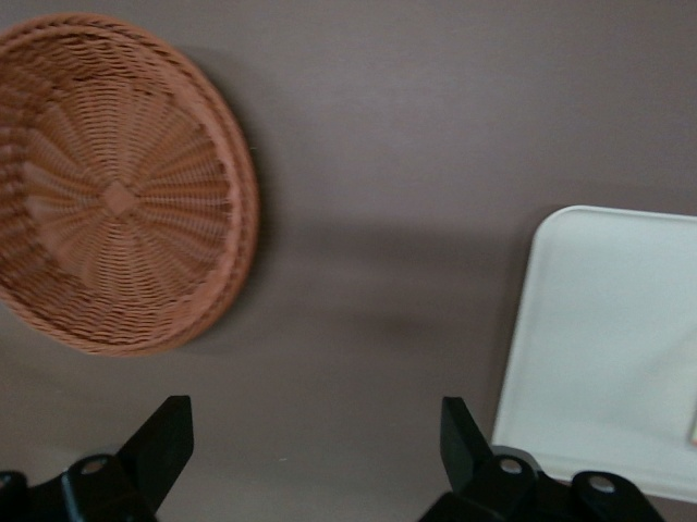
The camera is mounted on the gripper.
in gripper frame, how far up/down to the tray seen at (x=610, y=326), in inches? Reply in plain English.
Go 1.4 in down.
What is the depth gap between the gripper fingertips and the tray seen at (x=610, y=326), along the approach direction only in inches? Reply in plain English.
Approx. 8.2 in.
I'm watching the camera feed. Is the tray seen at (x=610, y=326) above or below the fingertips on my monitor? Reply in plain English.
The tray seen at (x=610, y=326) appears above the fingertips in the photo.
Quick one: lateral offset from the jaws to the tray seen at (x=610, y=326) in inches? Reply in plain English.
That's 9.6 in right.
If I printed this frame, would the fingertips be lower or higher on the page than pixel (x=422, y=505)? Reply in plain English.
In the frame, the fingertips appear higher than pixel (x=422, y=505).
